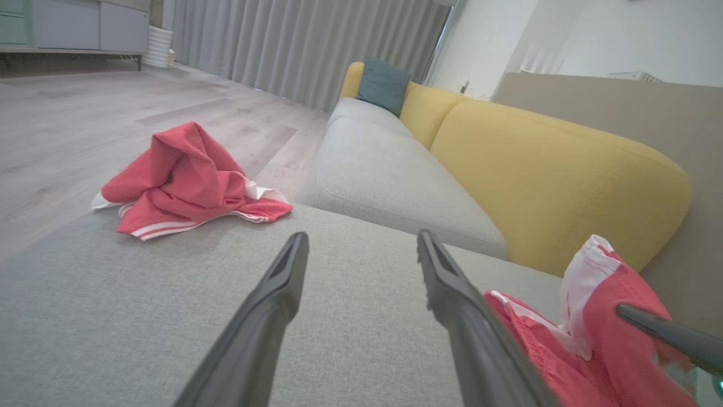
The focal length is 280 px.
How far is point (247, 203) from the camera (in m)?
0.38
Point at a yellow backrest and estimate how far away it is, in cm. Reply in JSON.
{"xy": [566, 182], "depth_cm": 66.9}
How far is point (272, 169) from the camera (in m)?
1.46
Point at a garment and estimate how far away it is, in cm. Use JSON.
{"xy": [184, 185], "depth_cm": 30.3}
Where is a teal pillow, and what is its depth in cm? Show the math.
Location: (385, 79)
Edge pixels: (362, 76), (404, 95)
Span in the image = √((404 - 362)² + (95 - 76)²) = 46 px
Physical span ≈ 42.6 cm
Distance from the camera = focal length · physical span / span in the image = 280 · 42.6 / 46 = 259.3 cm
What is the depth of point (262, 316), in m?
0.07
